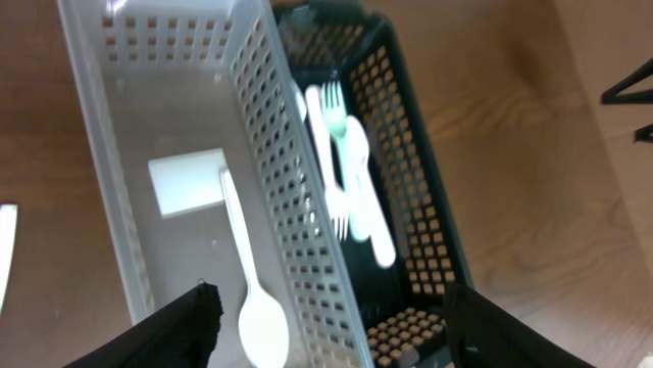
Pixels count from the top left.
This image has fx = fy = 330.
The white basket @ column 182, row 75 or the utensil @ column 337, row 198 — which is the hand nearer to?
The utensil
